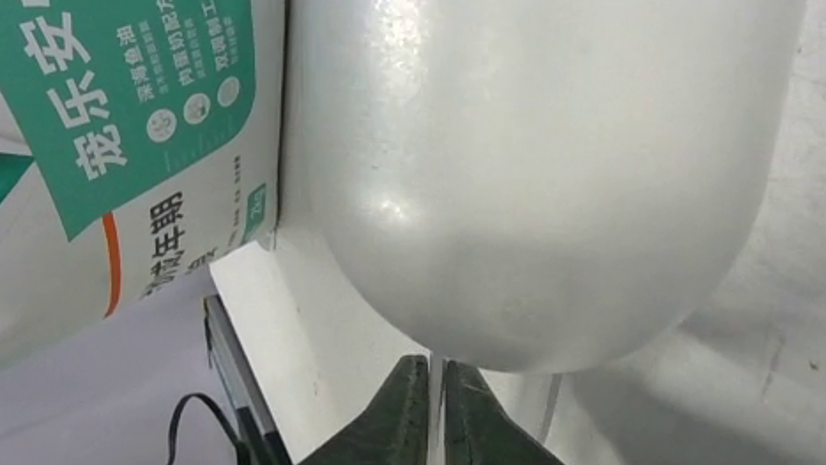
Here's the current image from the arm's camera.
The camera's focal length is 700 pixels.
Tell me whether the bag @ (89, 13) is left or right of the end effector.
I'm going with left.

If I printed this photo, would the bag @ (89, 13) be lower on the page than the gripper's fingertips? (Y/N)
N.

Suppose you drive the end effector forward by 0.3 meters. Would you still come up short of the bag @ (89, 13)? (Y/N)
N.

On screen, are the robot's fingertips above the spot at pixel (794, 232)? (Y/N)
N.

